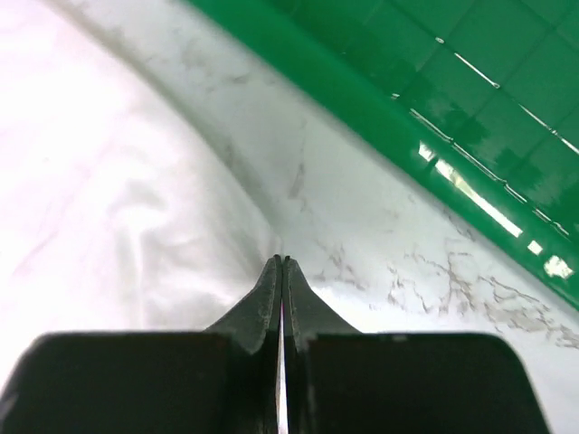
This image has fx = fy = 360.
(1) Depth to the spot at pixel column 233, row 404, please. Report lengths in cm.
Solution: Somewhere near 4.0 cm.
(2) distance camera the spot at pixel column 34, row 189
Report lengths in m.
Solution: 0.182 m or so.
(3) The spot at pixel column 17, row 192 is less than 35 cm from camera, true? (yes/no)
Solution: yes
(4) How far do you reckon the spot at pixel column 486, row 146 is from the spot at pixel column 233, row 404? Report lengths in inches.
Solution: 5.6 in
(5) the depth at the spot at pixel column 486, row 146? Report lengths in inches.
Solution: 5.5 in from the camera.
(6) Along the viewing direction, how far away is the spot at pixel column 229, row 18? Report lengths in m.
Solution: Looks like 0.147 m.
